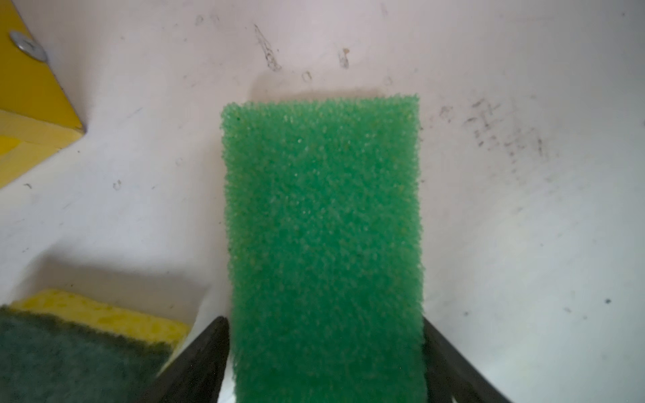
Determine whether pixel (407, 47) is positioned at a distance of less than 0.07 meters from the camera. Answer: no
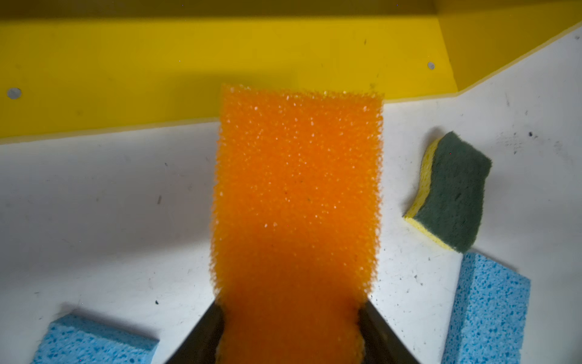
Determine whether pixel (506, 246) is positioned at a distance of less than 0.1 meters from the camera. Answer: no
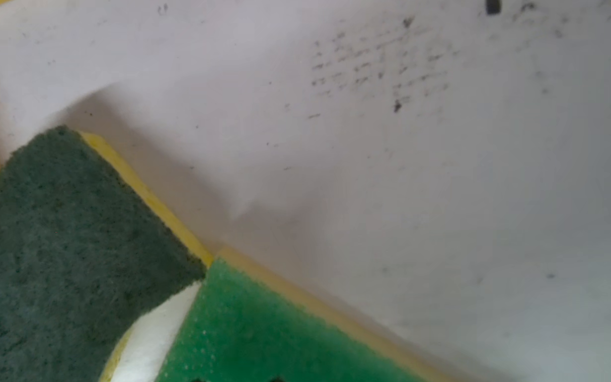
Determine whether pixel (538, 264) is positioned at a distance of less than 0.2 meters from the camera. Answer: yes
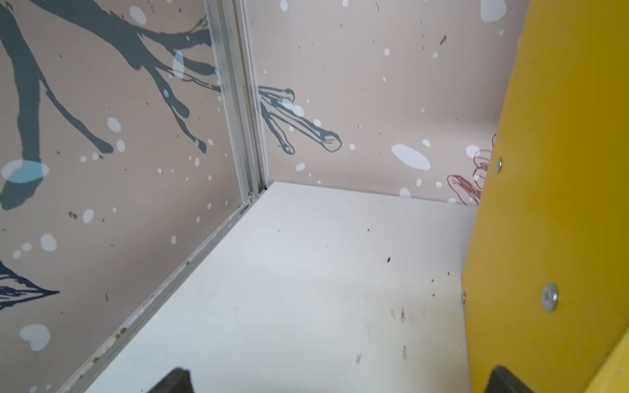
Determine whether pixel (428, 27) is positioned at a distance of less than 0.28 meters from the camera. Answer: no
